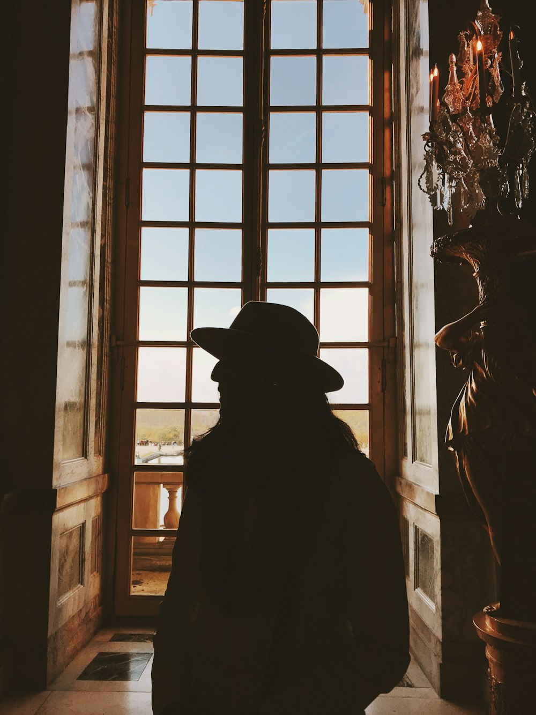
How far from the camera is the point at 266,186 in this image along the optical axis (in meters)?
3.47

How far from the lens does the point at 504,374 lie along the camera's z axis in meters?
1.77

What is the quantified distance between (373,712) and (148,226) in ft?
8.93

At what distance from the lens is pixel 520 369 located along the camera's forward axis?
5.80 feet

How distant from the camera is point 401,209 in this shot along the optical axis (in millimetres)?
3299

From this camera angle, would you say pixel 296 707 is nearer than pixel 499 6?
Yes

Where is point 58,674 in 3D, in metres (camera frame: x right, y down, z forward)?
(-0.93, 1.40, 2.55)

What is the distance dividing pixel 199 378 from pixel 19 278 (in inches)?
45.1

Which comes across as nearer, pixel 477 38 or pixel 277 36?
pixel 477 38

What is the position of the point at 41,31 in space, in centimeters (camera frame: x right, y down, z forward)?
(-108, -155, 275)

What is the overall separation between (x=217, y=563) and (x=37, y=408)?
6.03ft

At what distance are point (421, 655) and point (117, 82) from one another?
3522 mm

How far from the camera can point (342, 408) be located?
3297 mm

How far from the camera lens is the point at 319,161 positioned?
11.3ft

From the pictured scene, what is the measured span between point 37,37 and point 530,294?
2.53 metres

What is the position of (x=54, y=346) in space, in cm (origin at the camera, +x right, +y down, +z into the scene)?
(-96, -5, 258)

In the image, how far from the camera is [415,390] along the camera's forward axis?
2889mm

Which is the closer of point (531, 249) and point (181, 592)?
point (181, 592)

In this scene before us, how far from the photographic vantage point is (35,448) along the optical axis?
8.28 ft

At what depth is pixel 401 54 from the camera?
10.9 ft

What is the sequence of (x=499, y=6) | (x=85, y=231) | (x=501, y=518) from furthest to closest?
(x=85, y=231) > (x=499, y=6) > (x=501, y=518)

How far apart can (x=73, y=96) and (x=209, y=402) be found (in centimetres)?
173

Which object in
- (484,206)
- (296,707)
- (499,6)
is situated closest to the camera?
(296,707)
